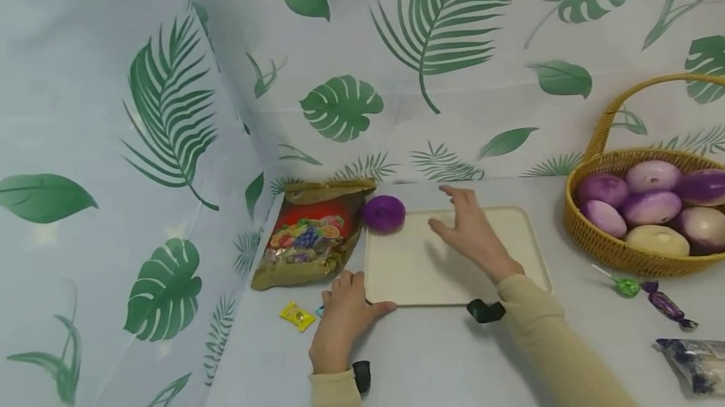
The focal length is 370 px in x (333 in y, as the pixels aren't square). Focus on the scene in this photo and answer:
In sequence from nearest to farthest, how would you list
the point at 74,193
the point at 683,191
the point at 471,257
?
the point at 74,193
the point at 471,257
the point at 683,191

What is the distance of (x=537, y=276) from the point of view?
606 mm

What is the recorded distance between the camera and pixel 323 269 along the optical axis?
0.632 metres

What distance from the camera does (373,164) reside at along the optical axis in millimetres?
773

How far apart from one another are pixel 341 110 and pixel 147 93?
315 millimetres

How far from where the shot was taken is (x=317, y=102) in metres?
0.629

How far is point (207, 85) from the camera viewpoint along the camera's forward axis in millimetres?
483

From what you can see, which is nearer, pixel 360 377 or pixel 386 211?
pixel 360 377

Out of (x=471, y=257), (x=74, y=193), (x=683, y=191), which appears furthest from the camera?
(x=683, y=191)

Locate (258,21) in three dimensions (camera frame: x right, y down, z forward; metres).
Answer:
(-0.150, -0.292, 0.533)

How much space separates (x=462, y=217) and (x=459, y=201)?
1.47 inches

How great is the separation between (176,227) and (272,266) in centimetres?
22.7

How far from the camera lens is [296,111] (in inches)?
25.39

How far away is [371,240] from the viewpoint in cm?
71.9

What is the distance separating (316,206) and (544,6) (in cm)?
49.6

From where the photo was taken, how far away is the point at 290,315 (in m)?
0.632

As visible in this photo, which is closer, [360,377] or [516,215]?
[360,377]

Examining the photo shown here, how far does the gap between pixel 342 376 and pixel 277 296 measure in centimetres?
24.1

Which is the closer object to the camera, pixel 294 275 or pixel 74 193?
pixel 74 193

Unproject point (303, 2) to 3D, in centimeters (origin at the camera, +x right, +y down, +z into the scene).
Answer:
(-7.9, -30.2, 49.8)

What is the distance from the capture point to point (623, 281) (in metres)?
0.553

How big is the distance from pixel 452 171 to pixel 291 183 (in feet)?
1.163

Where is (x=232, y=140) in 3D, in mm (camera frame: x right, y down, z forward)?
(-206, -111, 584)
